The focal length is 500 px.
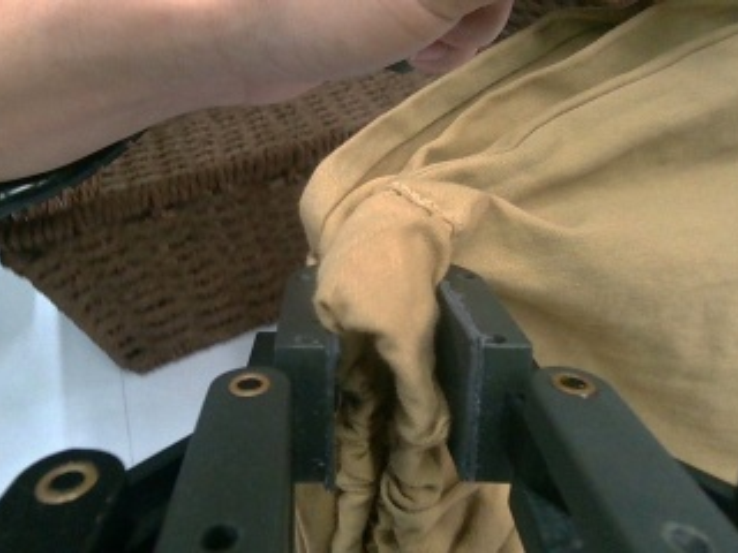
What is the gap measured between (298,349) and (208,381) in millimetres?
216

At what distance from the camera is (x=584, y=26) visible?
5.58 inches

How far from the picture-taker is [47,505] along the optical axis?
5.0 centimetres

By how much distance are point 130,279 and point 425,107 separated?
15.6 cm

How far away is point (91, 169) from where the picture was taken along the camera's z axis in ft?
0.587

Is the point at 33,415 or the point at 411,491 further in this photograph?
the point at 33,415

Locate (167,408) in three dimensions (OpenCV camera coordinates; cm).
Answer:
(-10.9, 7.1, 26.2)

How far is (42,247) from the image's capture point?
0.189m

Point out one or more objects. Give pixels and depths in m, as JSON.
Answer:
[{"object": "basket", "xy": [192, 277], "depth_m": 0.238}]

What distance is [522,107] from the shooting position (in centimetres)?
13.3

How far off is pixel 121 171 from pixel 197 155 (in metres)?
0.031

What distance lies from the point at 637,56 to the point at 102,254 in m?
0.200

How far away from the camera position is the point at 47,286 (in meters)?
0.206

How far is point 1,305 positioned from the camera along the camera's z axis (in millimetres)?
316

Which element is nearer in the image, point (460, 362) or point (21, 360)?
point (460, 362)

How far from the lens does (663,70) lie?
0.126 m

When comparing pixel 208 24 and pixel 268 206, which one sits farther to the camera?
pixel 268 206

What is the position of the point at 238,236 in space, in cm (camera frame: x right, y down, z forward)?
(-6.1, -1.9, 23.0)
